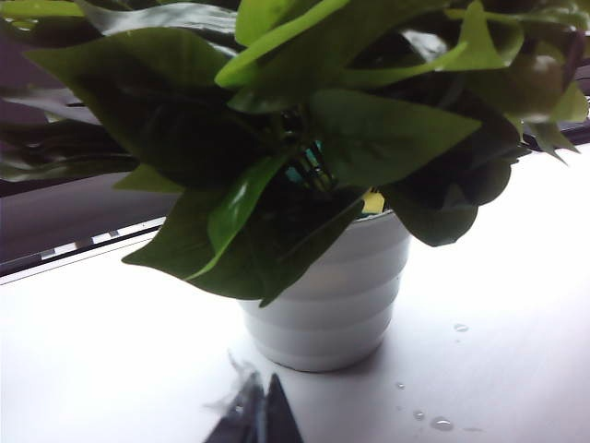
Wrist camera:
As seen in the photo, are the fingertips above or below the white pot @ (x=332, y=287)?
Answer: below
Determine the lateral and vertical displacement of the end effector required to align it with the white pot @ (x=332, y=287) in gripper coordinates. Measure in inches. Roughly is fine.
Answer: right 1 in, down 3 in
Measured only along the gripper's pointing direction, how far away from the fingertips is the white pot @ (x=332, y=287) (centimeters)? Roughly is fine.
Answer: 14 cm
